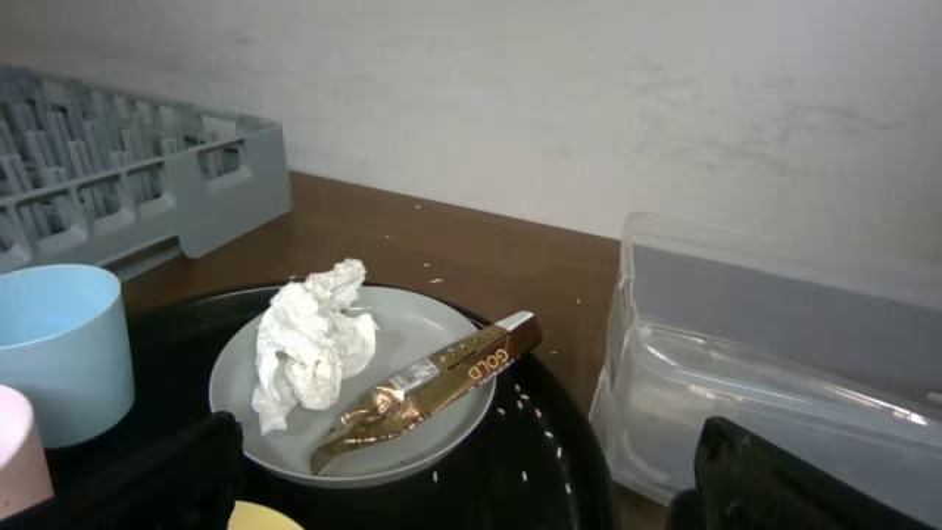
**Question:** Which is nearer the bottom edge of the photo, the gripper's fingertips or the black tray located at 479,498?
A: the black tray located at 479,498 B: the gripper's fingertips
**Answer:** A: the black tray located at 479,498

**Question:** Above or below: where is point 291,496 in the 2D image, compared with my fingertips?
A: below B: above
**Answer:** A: below

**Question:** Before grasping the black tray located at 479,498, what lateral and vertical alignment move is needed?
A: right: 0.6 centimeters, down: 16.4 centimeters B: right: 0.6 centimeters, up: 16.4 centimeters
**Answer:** A: right: 0.6 centimeters, down: 16.4 centimeters

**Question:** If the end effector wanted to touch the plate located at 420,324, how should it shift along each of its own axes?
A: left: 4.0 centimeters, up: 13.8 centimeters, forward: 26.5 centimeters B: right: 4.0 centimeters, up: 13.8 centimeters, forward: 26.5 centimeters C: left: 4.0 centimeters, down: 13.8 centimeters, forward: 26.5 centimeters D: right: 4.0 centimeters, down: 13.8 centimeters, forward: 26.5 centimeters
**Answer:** C: left: 4.0 centimeters, down: 13.8 centimeters, forward: 26.5 centimeters

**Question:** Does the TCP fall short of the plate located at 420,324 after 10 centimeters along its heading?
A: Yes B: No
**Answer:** A: Yes

